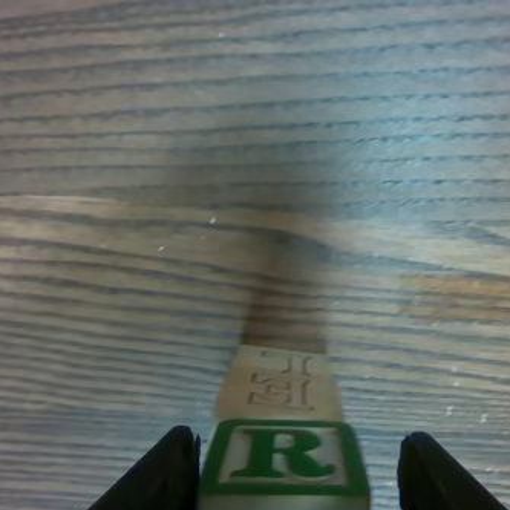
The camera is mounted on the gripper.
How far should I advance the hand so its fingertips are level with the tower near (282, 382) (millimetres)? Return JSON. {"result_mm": 40}
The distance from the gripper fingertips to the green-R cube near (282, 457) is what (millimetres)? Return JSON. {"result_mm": 6}
